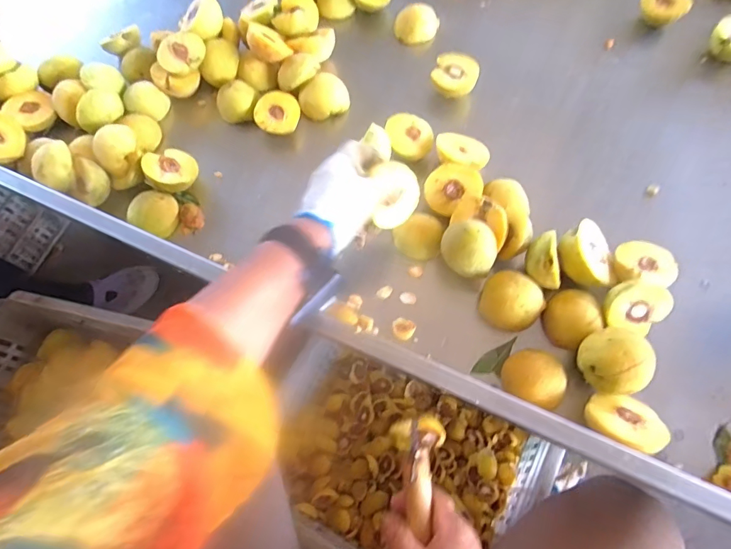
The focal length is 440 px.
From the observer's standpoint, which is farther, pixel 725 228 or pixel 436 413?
pixel 436 413

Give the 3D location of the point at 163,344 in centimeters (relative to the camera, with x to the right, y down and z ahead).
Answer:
(-13.5, 4.7, 29.3)

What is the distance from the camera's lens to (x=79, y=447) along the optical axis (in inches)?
9.01

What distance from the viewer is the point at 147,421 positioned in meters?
0.27

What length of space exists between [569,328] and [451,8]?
0.54 metres

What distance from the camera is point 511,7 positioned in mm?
697

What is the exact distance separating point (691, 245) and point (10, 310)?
93.4cm

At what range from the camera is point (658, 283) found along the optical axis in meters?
0.46

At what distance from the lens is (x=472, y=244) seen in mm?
474

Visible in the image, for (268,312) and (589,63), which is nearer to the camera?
(268,312)

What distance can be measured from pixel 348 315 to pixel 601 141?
423mm

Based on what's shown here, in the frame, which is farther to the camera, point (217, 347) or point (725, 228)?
point (725, 228)

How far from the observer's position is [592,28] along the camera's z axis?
26.22 inches

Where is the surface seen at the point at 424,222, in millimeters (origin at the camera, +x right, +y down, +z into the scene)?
(68, -60, 502)

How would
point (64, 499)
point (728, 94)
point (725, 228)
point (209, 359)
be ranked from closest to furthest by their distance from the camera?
point (64, 499) < point (209, 359) < point (725, 228) < point (728, 94)

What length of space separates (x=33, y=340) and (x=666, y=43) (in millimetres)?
1064

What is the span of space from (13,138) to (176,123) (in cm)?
19.1

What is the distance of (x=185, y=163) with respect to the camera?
0.56 meters

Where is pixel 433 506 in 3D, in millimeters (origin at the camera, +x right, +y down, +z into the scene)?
(52, 176, 333)

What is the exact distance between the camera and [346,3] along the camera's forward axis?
70.5 cm

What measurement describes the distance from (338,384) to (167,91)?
484mm

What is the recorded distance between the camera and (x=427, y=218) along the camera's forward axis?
0.50 meters

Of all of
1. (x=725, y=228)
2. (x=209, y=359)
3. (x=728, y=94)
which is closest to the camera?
(x=209, y=359)
